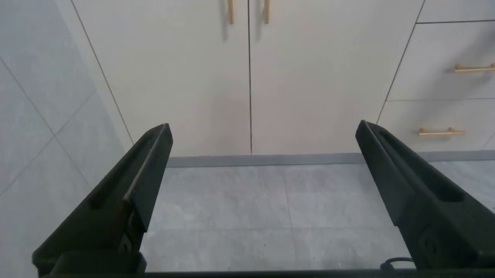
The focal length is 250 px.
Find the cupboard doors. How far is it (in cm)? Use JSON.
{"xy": [310, 69], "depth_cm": 68.8}
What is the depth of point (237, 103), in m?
0.76
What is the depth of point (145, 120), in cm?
79.2
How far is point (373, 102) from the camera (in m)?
0.77
